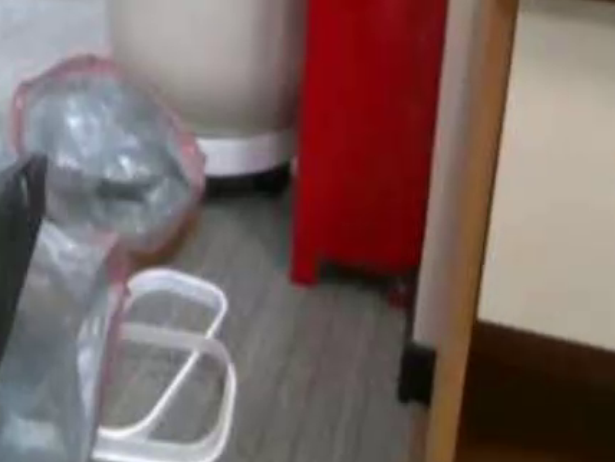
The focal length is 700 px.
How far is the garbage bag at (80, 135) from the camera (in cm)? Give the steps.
Actual size ≈ 28.2 cm
Edge pixels: (27, 82), (176, 231)
Size in pixels = sqrt((176 - 27)^2 + (231 - 82)^2) = 211 px
Distance = focal length * actual size / size in pixels = 700 * 28.2 / 211 = 93.6 cm
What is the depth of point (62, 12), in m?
1.91
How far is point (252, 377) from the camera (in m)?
0.81
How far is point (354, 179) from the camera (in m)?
0.91
